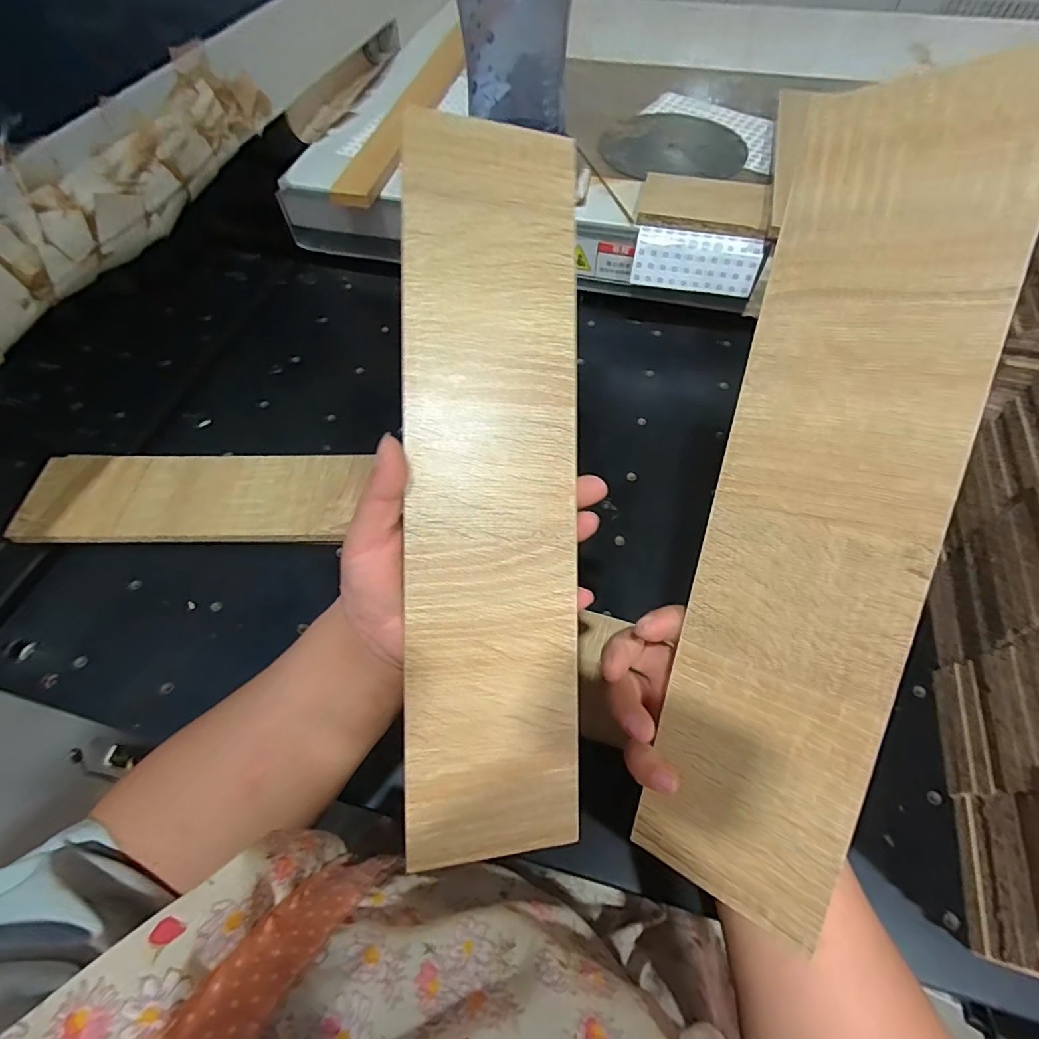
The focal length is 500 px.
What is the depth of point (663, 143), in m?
0.632
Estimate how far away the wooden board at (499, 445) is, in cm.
26.0
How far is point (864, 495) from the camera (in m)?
0.224
